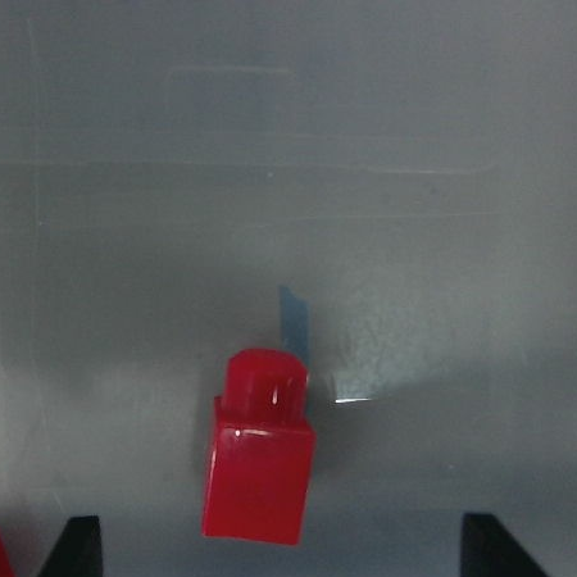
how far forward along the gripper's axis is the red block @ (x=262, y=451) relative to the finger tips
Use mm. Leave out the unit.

23

